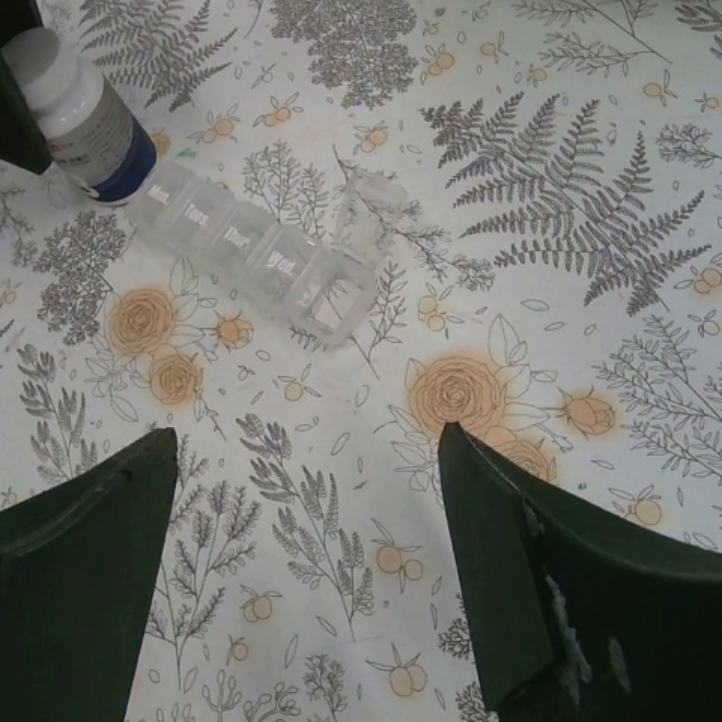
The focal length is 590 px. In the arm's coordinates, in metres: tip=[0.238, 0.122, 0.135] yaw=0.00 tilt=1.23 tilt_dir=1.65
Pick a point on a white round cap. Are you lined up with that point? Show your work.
White round cap: at (44, 66)
Spot straight below the gripper: (370, 505)
Offset right in the image ≈ -0.136 m
Offset up in the image ≈ 0.193 m
Image right, in the arm's axes = (cos(yaw), sin(yaw)) = (cos(0.00), sin(0.00)) = (1.000, 0.000)
Image up, in the arm's axes = (-sin(yaw), cos(yaw)) = (0.000, 1.000)
Move = offset right · image right + offset up · image up = -0.136 · (1.000, 0.000) + 0.193 · (0.000, 1.000) = (-0.136, 0.193) m
New position = tip + move = (0.238, 0.122) + (-0.136, 0.193) = (0.102, 0.315) m
Distance to move = √((-0.136)² + 0.193²) = 0.236 m
Lined up (within 0.02 m)? 0.236 ≥ 0.02, so no
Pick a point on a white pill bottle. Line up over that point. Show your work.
White pill bottle: at (97, 142)
Spot straight below the gripper: (370, 505)
Offset right in the image ≈ -0.129 m
Offset up in the image ≈ 0.180 m
Image right, in the arm's axes = (cos(yaw), sin(yaw)) = (cos(0.00), sin(0.00)) = (1.000, 0.000)
Image up, in the arm's axes = (-sin(yaw), cos(yaw)) = (0.000, 1.000)
Move = offset right · image right + offset up · image up = -0.129 · (1.000, 0.000) + 0.180 · (0.000, 1.000) = (-0.129, 0.180) m
New position = tip + move = (0.238, 0.122) + (-0.129, 0.180) = (0.109, 0.302) m
Distance to move = √((-0.129)² + 0.180²) = 0.221 m
Lined up to begin with (within 0.02 m)? 0.221 ≥ 0.02, so no
